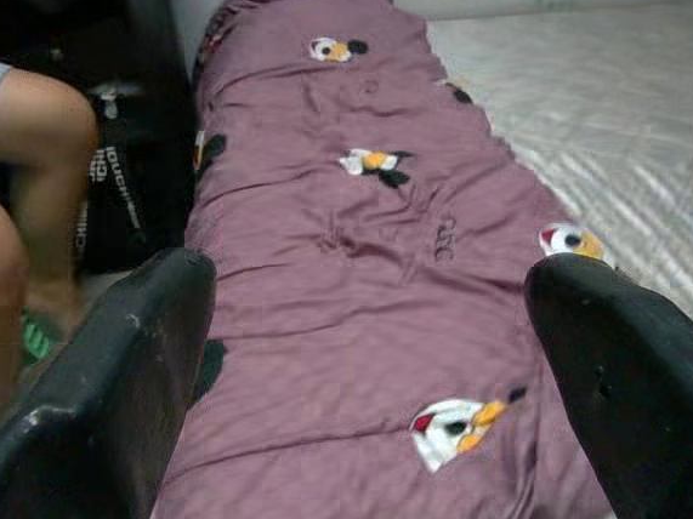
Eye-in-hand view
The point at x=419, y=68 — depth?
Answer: About 0.978m from the camera.
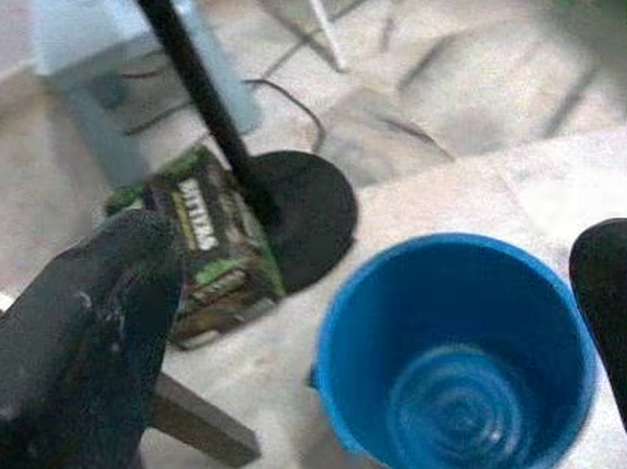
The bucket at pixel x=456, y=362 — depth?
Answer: About 0.823m from the camera.
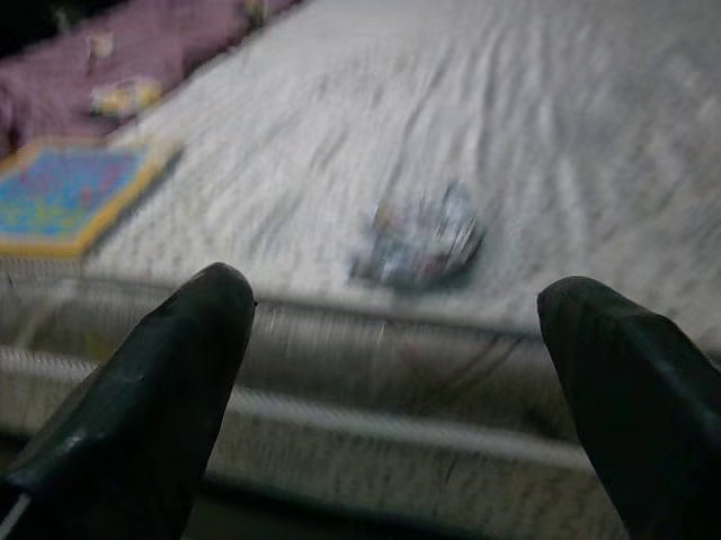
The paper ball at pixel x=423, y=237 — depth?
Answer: About 0.257m from the camera.
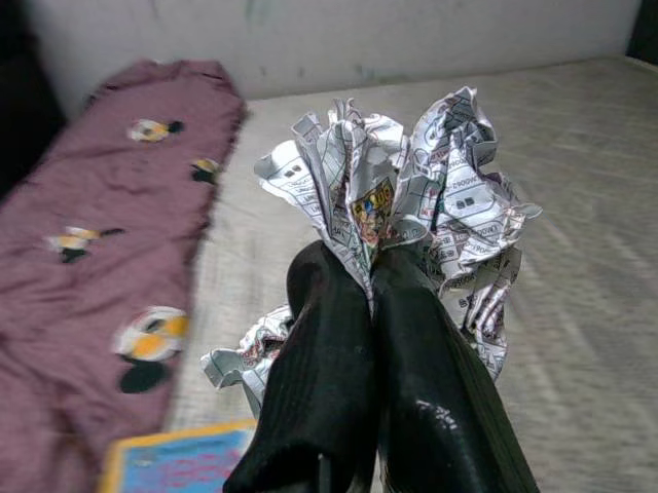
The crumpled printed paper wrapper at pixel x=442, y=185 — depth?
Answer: About 0.110m from the camera.
